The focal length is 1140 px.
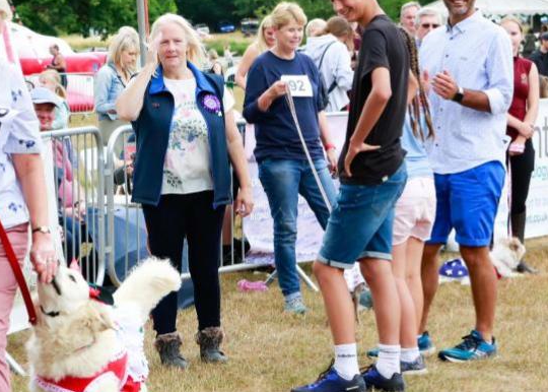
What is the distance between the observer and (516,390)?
5.73 metres

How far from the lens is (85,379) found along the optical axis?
4.20 metres

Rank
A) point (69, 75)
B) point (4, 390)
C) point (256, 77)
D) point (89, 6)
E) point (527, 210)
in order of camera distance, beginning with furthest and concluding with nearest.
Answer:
point (89, 6)
point (69, 75)
point (527, 210)
point (256, 77)
point (4, 390)

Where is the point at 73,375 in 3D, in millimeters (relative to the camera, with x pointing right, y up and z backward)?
(-741, -663, -4189)

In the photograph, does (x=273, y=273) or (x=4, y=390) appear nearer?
(x=4, y=390)

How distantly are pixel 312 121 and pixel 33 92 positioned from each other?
1.89 m

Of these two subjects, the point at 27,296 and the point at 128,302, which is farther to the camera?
the point at 128,302

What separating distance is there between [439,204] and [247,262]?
2961 millimetres

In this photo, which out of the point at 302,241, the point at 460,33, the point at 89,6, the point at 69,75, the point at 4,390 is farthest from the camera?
the point at 89,6

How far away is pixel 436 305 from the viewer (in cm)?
800

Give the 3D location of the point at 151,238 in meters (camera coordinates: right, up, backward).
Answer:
(-0.67, -0.23, -6.24)

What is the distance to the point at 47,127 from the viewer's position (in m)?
7.76

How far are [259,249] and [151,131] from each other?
3.12m

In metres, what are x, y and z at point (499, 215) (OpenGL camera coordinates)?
(1.89, -0.17, -9.73)

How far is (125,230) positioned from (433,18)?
342cm

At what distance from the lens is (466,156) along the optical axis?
6.19m

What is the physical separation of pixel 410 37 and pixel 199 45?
1.23 m

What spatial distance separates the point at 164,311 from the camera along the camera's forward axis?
20.6ft

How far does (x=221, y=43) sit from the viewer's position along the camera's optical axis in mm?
74482

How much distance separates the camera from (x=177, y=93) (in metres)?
6.11

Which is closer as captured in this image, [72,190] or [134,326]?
[134,326]

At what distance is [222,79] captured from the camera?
6.31 m

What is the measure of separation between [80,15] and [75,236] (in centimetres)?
3697
